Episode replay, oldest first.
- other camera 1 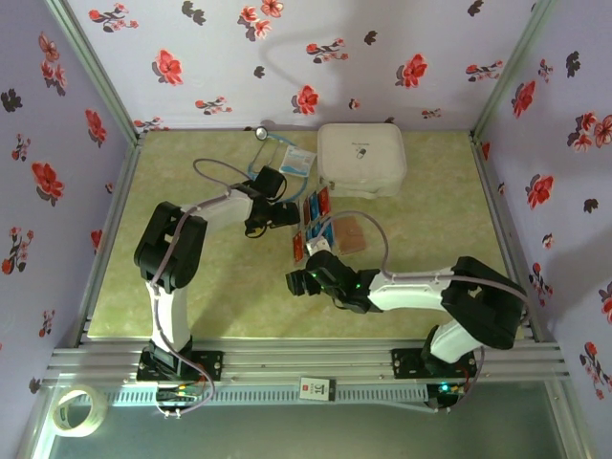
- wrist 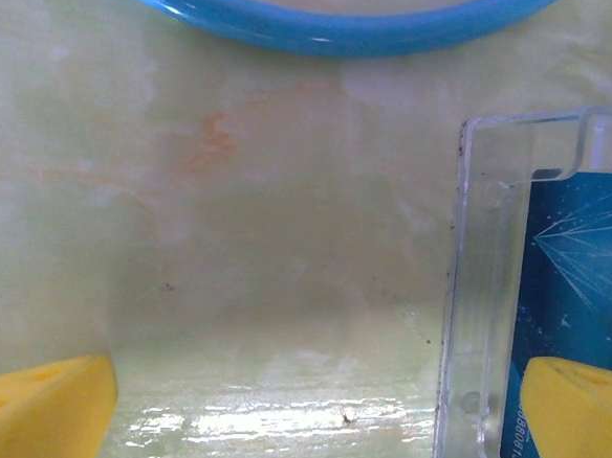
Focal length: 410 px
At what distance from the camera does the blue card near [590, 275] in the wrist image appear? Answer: 9.3 cm
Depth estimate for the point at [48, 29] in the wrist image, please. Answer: 8.2 cm
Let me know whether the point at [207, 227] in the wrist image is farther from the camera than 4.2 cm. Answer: Yes
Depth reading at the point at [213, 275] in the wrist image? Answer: 9.7 cm
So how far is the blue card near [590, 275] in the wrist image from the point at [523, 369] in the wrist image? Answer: 3.3 cm
